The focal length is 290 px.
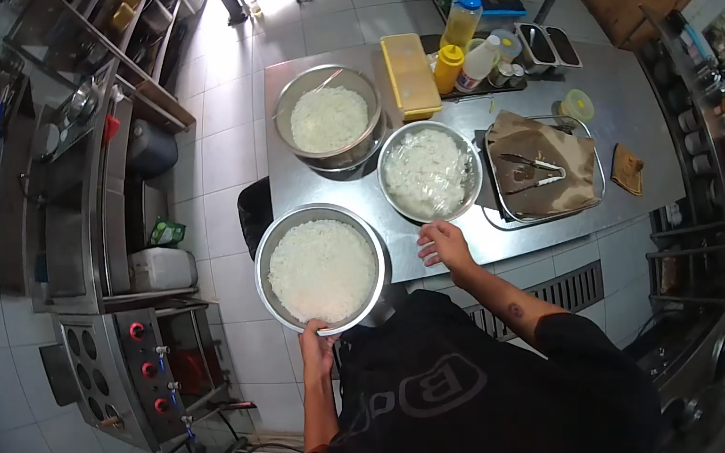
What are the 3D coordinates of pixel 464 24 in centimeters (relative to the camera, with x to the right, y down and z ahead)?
(27.3, -53.4, 59.3)

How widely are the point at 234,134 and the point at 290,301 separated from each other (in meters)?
1.432

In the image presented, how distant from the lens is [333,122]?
0.635 m

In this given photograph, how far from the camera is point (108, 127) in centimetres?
88.1

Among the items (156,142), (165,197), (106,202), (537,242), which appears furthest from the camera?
(165,197)

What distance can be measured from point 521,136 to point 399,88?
1.174ft

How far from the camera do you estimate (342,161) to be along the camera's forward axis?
2.356ft

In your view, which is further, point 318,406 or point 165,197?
point 165,197

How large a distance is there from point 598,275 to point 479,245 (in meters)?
1.375

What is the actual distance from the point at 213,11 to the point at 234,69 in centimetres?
100.1

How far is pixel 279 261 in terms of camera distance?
64.6cm

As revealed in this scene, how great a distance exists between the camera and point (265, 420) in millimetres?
1458

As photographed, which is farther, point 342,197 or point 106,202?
point 106,202

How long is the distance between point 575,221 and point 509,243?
0.219 metres

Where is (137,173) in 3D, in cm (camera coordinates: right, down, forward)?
(-137.7, -30.0, 135.1)

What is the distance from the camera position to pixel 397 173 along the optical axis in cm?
64.0

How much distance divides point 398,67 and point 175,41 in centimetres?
216.3

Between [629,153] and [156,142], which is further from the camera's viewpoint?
[156,142]

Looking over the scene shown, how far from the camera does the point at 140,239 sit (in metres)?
1.278

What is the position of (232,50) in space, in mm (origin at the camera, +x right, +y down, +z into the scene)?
(-979, -1302, 1703)

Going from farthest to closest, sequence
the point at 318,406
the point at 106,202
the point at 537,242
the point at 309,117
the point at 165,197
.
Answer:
the point at 165,197 > the point at 106,202 > the point at 537,242 > the point at 309,117 > the point at 318,406

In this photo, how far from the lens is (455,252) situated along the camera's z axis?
47.6 cm

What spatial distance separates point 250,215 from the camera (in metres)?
1.074
